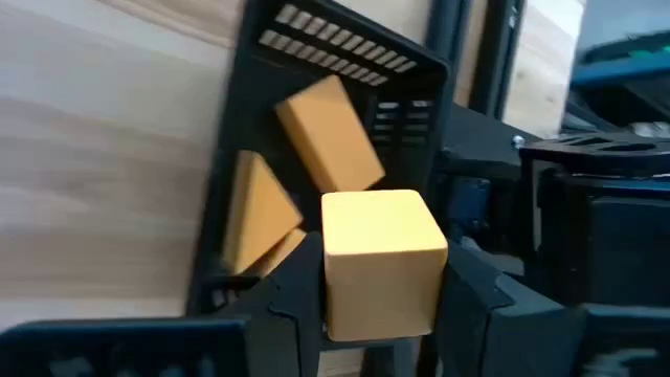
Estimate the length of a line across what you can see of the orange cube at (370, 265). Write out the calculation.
Physical size: about 2.9 cm
Opposite edges: (325, 267), (445, 262)
Apparent size = sqrt((445 - 325)^2 + (267 - 262)^2) = 120 px
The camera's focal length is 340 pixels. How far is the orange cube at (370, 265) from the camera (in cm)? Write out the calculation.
Depth = focal length * physical size / apparent size = 340 * 2.9 / 120 = 8.2 cm
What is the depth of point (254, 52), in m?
0.18
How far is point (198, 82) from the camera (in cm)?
17.3
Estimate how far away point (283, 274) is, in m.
0.08
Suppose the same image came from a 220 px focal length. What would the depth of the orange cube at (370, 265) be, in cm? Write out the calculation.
Depth = focal length * physical size / apparent size = 220 * 2.9 / 120 = 5.3 cm
